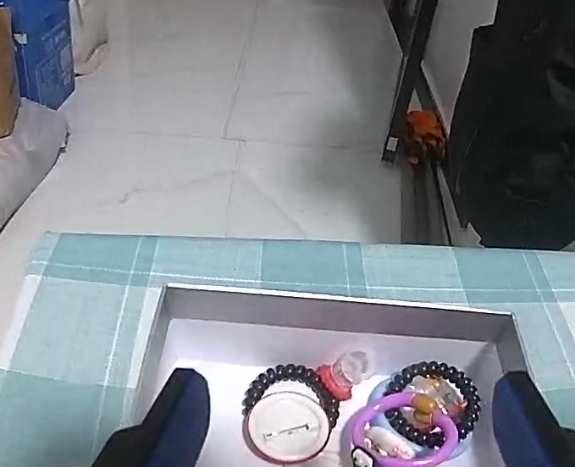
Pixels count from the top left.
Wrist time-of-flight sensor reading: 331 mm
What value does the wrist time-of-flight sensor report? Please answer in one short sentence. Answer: The wrist time-of-flight sensor reports 331 mm.
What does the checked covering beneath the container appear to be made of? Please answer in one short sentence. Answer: The checked covering appears to be made of fabric.
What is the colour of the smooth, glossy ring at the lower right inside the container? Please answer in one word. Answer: Purple
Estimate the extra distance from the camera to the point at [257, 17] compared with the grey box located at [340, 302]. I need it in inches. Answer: The point at [257, 17] sits 65.0in further back.
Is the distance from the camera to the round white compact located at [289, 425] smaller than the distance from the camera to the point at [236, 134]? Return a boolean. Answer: true
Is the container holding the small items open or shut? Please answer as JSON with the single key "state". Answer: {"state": "open"}
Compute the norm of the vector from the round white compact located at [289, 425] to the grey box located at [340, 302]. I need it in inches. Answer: ~2.7in
